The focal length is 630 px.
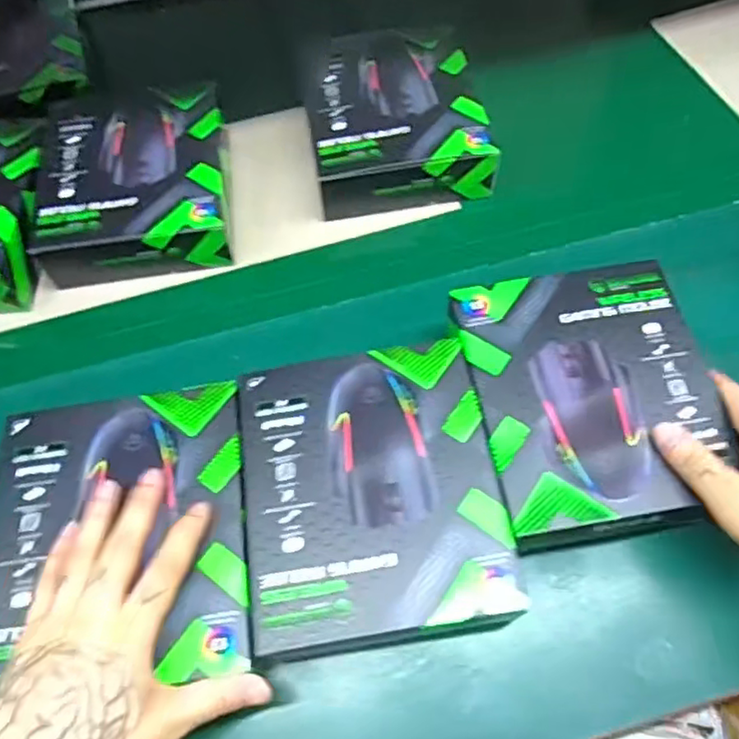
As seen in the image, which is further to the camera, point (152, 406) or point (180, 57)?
point (180, 57)

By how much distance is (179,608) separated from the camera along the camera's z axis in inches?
14.23

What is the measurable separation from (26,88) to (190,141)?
17.8cm

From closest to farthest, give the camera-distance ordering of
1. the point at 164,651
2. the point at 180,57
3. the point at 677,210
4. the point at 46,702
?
the point at 46,702 < the point at 164,651 < the point at 677,210 < the point at 180,57

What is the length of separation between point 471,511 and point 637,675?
0.466ft

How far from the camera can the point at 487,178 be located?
556 mm

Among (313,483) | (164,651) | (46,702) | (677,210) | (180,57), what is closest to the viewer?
(46,702)

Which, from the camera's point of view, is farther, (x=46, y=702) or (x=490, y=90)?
(x=490, y=90)

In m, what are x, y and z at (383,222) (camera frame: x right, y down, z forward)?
(0.012, -0.134, 0.573)

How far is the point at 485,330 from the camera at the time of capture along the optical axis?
1.457 ft

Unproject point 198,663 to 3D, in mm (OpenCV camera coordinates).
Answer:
(-95, 164, 351)

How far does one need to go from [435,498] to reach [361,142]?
316 mm

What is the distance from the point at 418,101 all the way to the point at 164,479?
387mm

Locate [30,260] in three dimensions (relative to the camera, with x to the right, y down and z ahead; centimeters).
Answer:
(-28.4, -9.2, 53.0)

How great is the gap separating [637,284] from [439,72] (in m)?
0.28

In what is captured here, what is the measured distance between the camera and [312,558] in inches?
14.85

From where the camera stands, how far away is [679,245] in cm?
58.2

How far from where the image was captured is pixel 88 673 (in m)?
0.31

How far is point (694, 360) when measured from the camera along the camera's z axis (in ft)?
1.41

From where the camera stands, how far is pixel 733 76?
633 millimetres

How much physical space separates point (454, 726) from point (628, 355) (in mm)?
264

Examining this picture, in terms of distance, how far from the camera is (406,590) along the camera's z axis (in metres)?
0.37

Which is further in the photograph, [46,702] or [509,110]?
[509,110]
